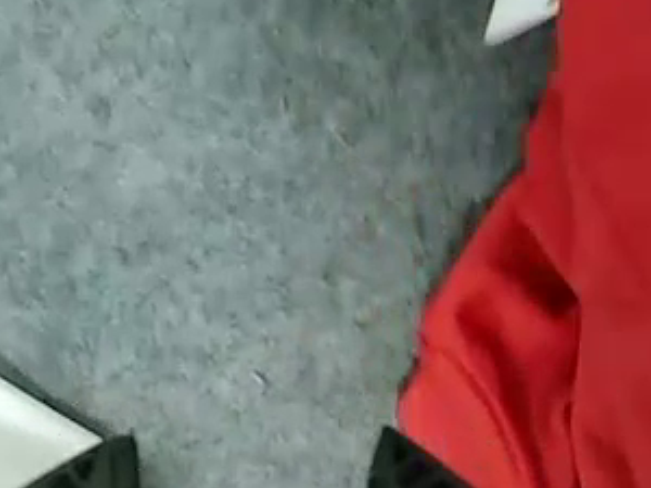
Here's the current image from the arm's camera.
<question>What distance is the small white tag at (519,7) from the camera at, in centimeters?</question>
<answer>approximately 24.6 centimeters</answer>
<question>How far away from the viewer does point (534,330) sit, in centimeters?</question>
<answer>approximately 23.3 centimeters</answer>
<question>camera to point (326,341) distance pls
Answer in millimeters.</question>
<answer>approximately 249 millimeters</answer>
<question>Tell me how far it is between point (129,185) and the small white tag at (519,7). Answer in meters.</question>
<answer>approximately 0.104 meters</answer>
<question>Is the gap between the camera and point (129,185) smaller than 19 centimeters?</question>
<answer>nope</answer>
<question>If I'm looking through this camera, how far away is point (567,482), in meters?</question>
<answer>approximately 0.233 meters</answer>
